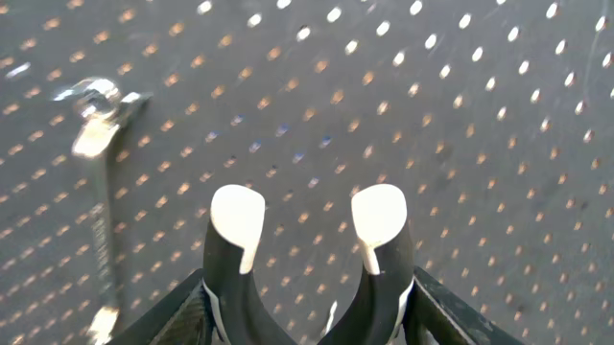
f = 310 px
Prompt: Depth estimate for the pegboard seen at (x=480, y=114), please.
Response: Somewhere near 17.4 cm.

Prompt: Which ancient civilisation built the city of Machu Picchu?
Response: Machu Picchu was built by the Inca.

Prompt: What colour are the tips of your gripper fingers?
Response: The tips of my gripper fingers are white.

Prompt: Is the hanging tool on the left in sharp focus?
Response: No, it's blurry.

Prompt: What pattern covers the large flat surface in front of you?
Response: It is covered in a regular grid of small holes that look like light dots.

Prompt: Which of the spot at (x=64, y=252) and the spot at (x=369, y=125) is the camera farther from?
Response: That's the spot at (x=64, y=252).

